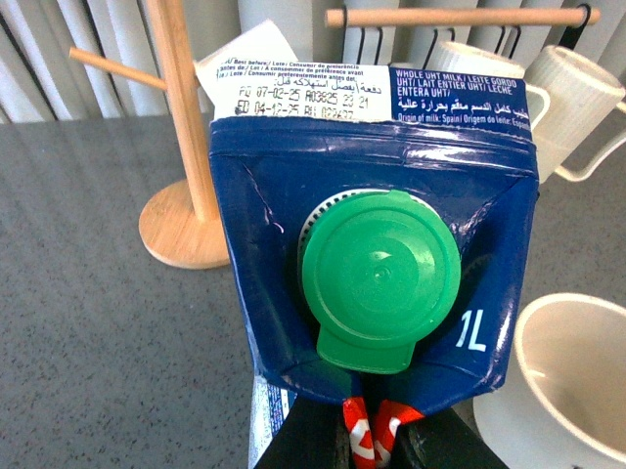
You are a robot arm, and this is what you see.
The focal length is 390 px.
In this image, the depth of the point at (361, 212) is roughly 0.069 m.
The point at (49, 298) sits 0.316 m from the camera.
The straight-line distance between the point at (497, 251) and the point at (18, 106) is 0.614 m.
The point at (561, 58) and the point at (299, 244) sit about 0.342 m from each other.
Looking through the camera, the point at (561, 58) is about 0.309 m away.
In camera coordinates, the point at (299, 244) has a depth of 0.075 m.
